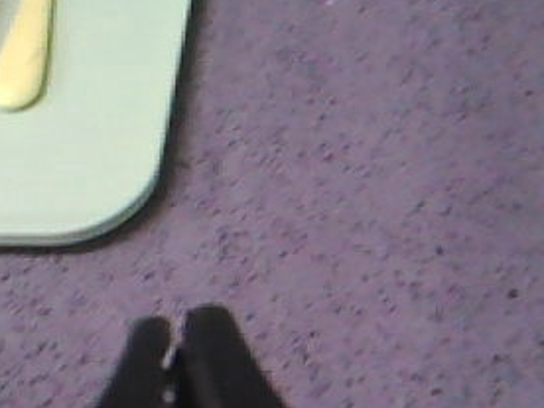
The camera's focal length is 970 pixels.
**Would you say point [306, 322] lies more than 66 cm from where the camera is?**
no

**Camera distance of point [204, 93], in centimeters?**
39.2 cm

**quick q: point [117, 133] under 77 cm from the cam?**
yes

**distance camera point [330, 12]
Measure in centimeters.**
42.2 cm

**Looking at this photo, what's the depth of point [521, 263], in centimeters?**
32.7 cm

